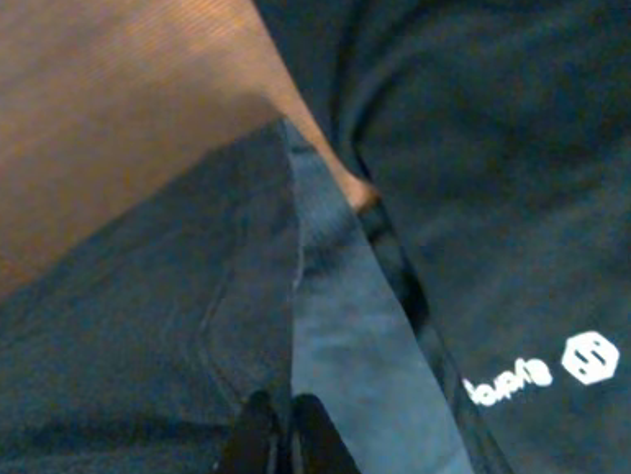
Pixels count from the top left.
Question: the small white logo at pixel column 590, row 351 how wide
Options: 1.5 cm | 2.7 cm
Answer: 2.7 cm

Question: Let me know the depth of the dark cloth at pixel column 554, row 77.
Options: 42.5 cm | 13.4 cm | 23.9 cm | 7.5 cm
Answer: 23.9 cm

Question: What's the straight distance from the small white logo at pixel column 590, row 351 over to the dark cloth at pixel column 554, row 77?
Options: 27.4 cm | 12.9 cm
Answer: 12.9 cm

